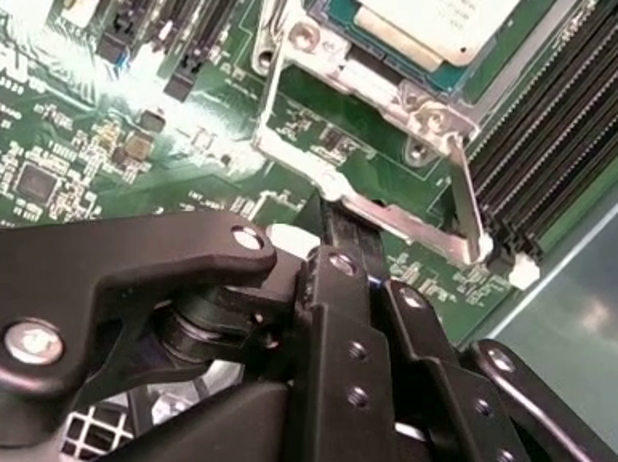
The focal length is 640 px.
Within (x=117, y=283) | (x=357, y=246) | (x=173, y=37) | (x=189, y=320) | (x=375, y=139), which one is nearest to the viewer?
(x=117, y=283)

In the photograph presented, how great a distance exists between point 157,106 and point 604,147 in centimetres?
14.1

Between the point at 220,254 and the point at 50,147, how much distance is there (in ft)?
0.397

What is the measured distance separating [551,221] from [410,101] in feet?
0.216

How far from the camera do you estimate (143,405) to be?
18.6cm

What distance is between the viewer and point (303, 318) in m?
0.103

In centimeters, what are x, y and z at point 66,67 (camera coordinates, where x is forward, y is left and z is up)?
(18.8, 7.2, 4.8)

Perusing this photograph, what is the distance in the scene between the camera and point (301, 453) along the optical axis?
0.070 metres

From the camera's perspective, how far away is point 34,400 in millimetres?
64

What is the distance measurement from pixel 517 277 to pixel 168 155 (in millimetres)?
120

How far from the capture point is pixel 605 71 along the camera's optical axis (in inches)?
7.54

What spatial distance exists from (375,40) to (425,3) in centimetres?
1.6

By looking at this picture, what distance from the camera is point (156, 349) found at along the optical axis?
0.106 m

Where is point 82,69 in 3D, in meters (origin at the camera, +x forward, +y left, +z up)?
(0.188, 0.067, 0.048)

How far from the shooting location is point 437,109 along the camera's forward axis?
7.52 inches

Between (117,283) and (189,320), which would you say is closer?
(117,283)

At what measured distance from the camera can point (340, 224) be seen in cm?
14.7

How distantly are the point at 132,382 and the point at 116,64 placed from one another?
0.115 meters

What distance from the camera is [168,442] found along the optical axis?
0.070 m

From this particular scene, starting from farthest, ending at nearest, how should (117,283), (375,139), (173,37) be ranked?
1. (375,139)
2. (173,37)
3. (117,283)

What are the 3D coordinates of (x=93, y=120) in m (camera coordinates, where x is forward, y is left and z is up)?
(0.196, 0.067, 0.034)

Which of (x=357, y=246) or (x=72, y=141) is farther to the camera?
(x=72, y=141)

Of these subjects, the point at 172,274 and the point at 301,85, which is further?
the point at 301,85
